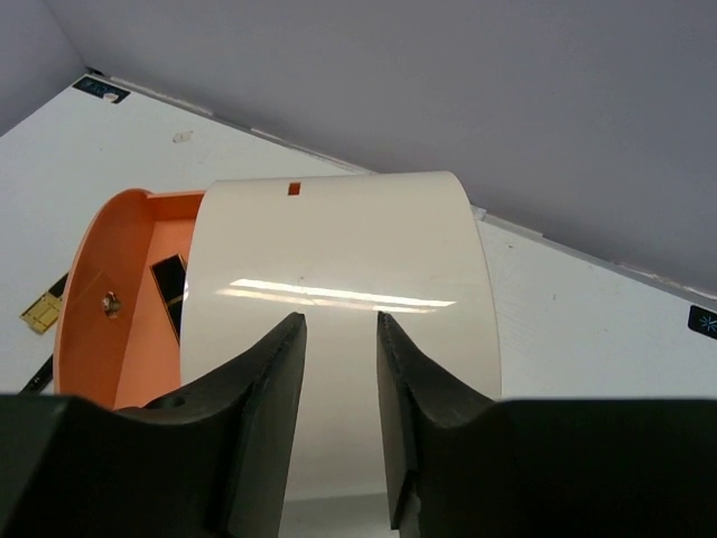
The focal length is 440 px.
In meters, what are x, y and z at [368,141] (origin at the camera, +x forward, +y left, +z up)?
(0.602, -0.012, 0.184)

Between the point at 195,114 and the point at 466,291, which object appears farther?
the point at 195,114

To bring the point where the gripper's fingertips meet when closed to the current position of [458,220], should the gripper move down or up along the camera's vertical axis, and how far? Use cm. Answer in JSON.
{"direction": "up", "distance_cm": 4.9}

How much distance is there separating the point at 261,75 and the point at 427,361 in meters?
0.599

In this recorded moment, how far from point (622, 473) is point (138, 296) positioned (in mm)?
310

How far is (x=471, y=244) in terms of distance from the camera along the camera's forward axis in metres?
0.246

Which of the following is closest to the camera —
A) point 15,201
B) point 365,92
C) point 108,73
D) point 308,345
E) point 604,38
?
point 308,345

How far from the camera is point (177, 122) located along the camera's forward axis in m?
0.687

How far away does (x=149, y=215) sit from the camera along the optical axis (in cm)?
32.4

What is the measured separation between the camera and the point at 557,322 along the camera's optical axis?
0.488m

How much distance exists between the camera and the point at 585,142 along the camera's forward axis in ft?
1.479

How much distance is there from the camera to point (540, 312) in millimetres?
496

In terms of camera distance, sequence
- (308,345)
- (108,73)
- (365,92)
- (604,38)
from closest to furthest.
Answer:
1. (308,345)
2. (604,38)
3. (365,92)
4. (108,73)

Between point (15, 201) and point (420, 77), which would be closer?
point (420, 77)

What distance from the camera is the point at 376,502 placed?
398 millimetres

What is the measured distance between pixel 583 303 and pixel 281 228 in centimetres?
39.4

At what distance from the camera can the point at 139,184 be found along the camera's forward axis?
24.34 inches

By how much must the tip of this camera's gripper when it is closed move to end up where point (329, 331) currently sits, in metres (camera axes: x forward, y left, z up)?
(0.076, 0.009, -0.012)

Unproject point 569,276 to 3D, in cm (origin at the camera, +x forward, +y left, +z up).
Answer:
(52.0, -25.1, -0.1)

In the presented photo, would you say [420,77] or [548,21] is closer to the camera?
[548,21]

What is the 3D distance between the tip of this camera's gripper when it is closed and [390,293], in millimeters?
86

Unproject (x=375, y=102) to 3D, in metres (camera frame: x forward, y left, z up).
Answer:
(0.543, -0.021, 0.215)

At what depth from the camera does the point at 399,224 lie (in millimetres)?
254

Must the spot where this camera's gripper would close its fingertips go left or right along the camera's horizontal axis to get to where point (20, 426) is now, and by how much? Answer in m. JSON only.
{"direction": "left", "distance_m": 0.019}

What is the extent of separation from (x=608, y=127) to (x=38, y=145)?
0.781 m

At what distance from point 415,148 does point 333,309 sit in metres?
0.396

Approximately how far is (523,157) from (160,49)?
1.829ft
